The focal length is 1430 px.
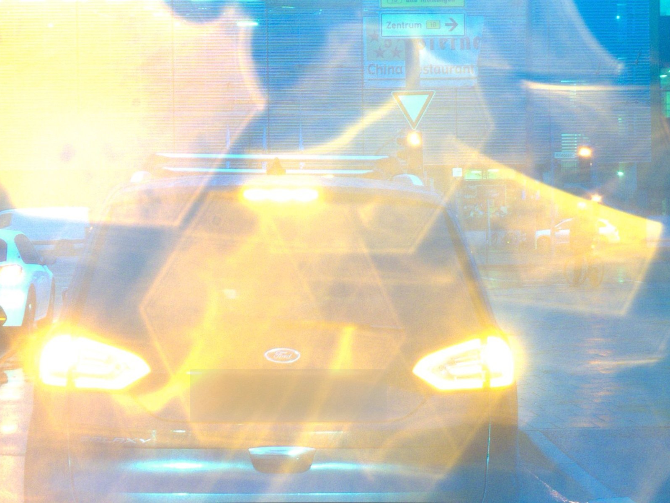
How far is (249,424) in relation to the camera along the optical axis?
4677mm

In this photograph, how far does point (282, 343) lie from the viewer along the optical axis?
15.5 ft

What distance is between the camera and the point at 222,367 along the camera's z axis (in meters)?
4.71

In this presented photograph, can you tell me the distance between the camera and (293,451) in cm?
467

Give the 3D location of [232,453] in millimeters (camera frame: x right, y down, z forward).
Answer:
(-335, 654, 4686)

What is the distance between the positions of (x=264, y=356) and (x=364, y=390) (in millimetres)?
348

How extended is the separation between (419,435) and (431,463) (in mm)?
106

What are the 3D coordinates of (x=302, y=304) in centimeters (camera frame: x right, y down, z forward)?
(-11, 17, 473)

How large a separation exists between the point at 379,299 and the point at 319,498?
0.67 m

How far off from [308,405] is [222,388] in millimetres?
291

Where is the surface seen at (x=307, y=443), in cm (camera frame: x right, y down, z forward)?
(-9, 63, 471)

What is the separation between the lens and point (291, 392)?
471cm

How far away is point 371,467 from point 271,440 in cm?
34

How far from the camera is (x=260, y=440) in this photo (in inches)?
185

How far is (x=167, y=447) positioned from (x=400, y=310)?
89 centimetres

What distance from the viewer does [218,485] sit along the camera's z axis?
4.66 meters

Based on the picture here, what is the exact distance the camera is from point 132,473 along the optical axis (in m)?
4.62

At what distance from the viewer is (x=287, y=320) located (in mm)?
4746
